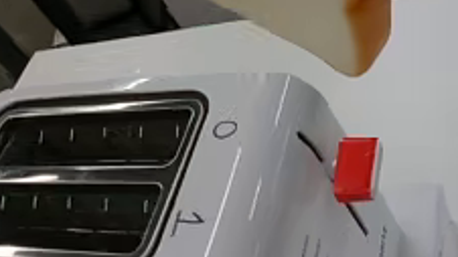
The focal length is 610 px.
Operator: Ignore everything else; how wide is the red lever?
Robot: 0.8 inches.
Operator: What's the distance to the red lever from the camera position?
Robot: 12.1 inches.
